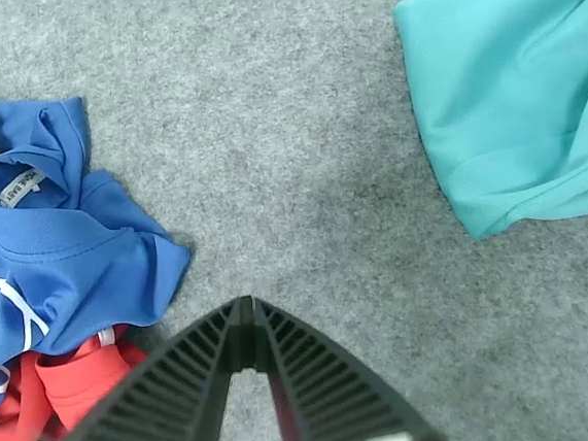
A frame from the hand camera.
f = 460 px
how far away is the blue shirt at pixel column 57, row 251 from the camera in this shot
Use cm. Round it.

about 21cm

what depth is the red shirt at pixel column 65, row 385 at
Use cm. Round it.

about 22cm

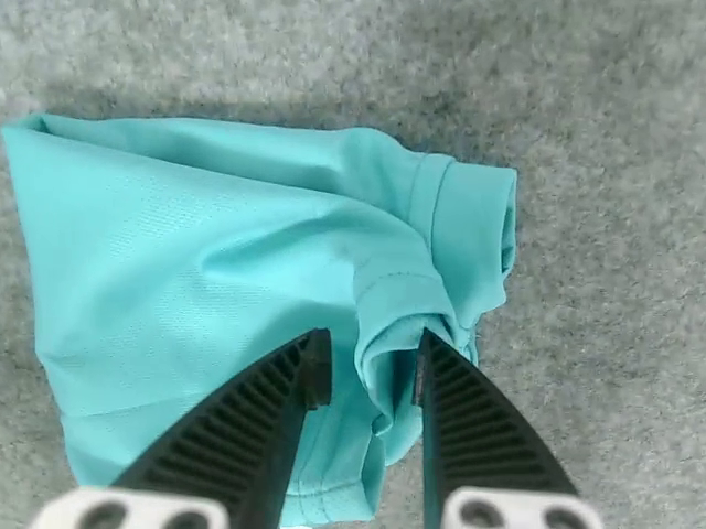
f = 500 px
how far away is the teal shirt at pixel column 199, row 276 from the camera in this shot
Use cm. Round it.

about 17cm

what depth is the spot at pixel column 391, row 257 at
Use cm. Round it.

about 14cm

